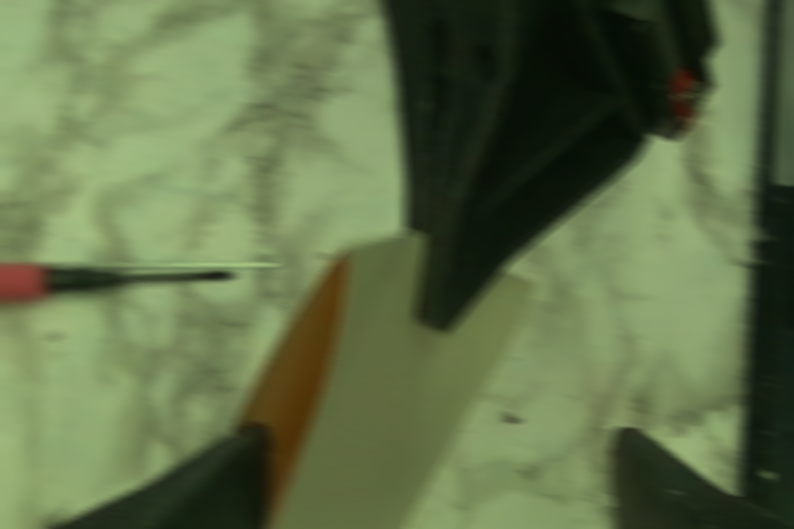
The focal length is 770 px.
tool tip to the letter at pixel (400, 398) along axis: 2.0 inches.
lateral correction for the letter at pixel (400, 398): Left: 0.6 inches.
